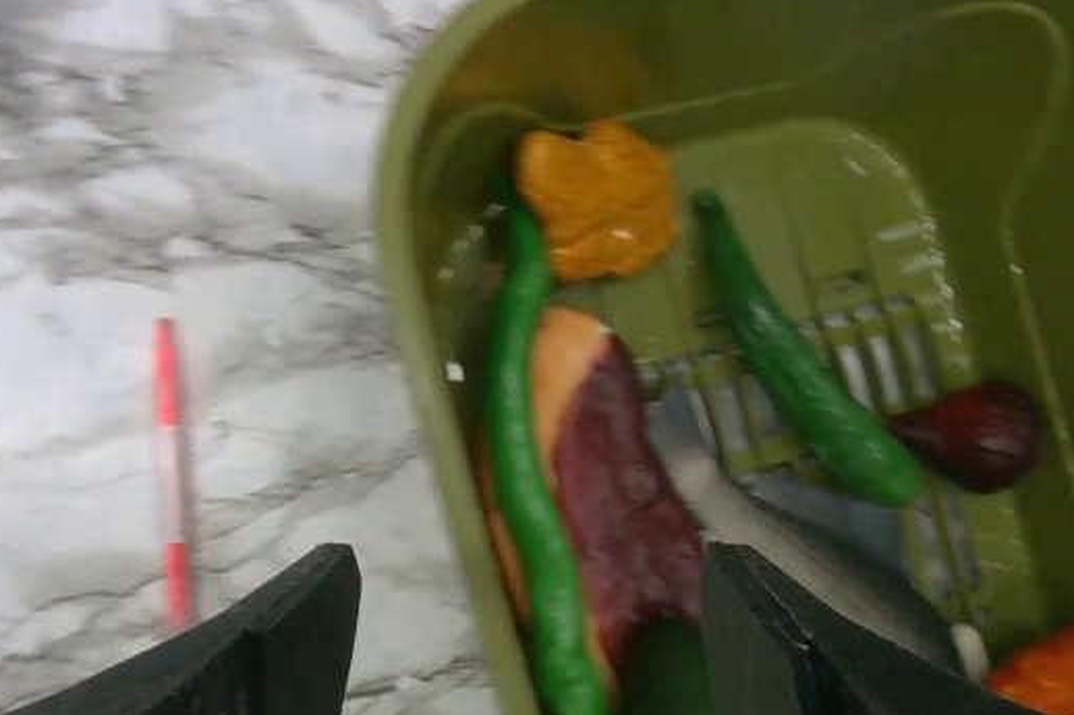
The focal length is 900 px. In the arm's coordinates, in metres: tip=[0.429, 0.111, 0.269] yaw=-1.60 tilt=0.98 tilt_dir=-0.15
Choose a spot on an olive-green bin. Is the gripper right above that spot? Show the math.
Olive-green bin: at (948, 110)
Where the gripper would land: (484, 550)
Error right in the picture ≈ 0.202 m
Error up in the picture ≈ 0.177 m
Picture right, in the arm's axes = (cos(yaw), sin(yaw)) = (cos(-1.60), sin(-1.60)) = (-0.029, -1.000)
Picture up, in the arm's axes = (-sin(yaw), cos(yaw)) = (1.000, -0.029)
Move = error right × picture right + error up × picture up = 0.202 × (-0.029, -1.000) + 0.177 × (1.000, -0.029) = (0.171, -0.207) m
Goal = tip + move = (0.429, 0.111) + (0.171, -0.207) = (0.600, -0.096) m
Length of the move = √(0.171² + (-0.207)²) = 0.268 m
Lined up (within 0.02 m)? 0.268 ≥ 0.02, so no
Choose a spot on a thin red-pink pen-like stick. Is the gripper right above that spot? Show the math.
Thin red-pink pen-like stick: at (173, 438)
Where the gripper would land: (484, 550)
Error right in the picture ≈ -0.113 m
Error up in the picture ≈ 0.044 m
Picture right, in the arm's axes = (cos(yaw), sin(yaw)) = (cos(-1.60), sin(-1.60)) = (-0.029, -1.000)
Picture up, in the arm's axes = (-sin(yaw), cos(yaw)) = (1.000, -0.029)
Move = error right × picture right + error up × picture up = -0.113 × (-0.029, -1.000) + 0.044 × (1.000, -0.029) = (0.047, 0.112) m
Goal = tip + move = (0.429, 0.111) + (0.047, 0.112) = (0.476, 0.223) m
Length of the move = √(0.047² + 0.112²) = 0.121 m
Lined up (within 0.02 m)? 0.121 ≥ 0.02, so no
